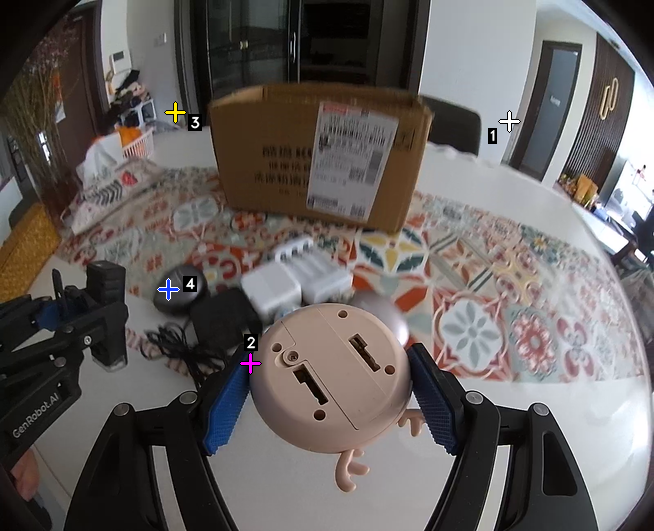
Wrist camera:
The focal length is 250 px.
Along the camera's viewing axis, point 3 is 130.4 cm out.
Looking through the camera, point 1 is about 95.9 cm away.
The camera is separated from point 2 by 10.3 cm.
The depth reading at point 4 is 20.5 cm.
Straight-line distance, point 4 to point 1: 169.7 cm.
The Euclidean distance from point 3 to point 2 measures 209.8 cm.
